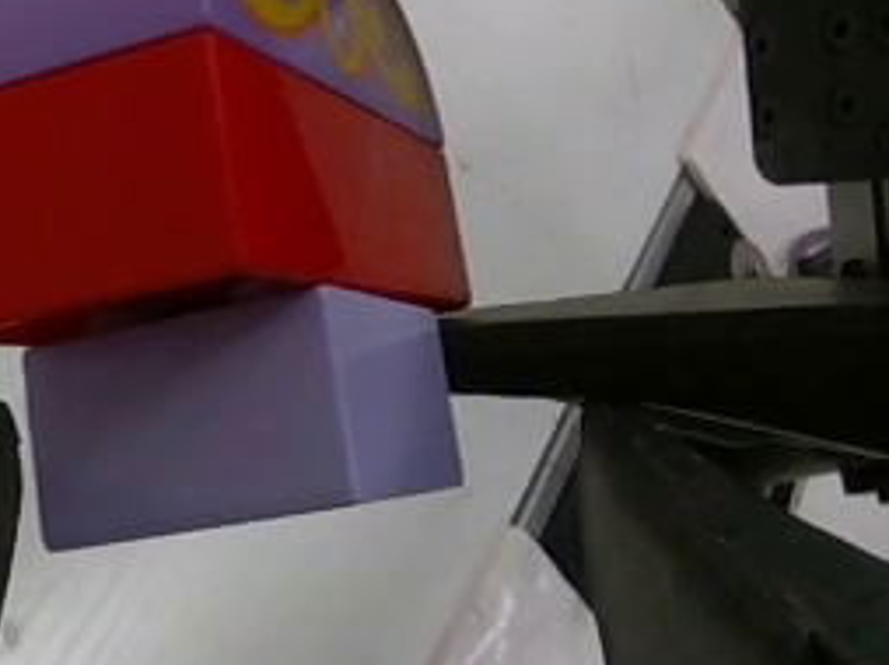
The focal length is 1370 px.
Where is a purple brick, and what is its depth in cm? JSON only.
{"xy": [306, 400], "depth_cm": 11.9}
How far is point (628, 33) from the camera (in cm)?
58.0
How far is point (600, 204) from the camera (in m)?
0.531
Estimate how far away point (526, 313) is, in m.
0.151
